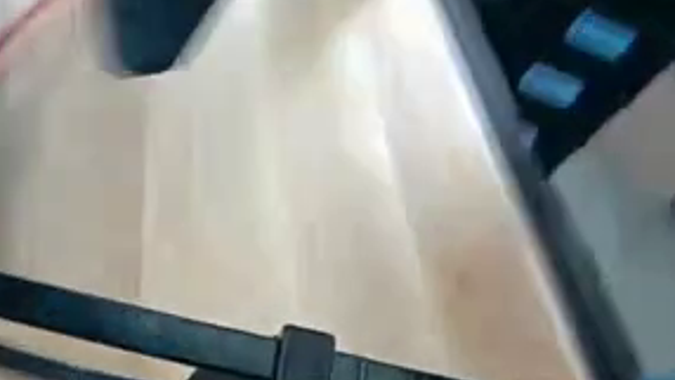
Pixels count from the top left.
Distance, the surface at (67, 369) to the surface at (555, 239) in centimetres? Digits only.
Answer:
17.6
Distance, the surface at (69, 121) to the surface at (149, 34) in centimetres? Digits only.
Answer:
8.5
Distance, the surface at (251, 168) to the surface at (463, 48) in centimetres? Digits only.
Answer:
14.5
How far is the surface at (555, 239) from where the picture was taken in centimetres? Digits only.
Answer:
26.9
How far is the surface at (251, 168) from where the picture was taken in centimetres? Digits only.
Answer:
21.5
